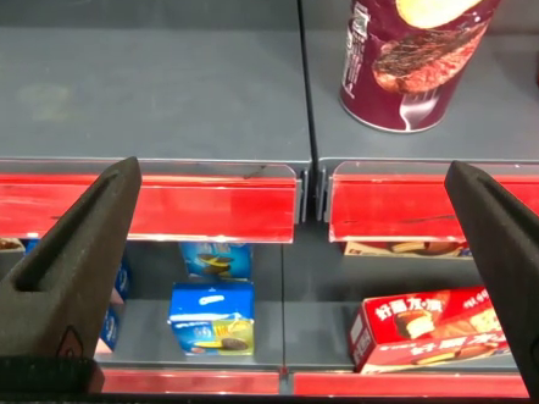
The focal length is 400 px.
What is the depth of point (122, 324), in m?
0.559
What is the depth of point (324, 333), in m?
0.557
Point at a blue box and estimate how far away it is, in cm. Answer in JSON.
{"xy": [211, 308], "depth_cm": 44.7}
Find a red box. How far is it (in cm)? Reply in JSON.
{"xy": [431, 328], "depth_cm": 45.6}
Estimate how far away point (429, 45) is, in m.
0.188
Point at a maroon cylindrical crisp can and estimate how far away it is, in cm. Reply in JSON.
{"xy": [424, 5], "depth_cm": 17.5}
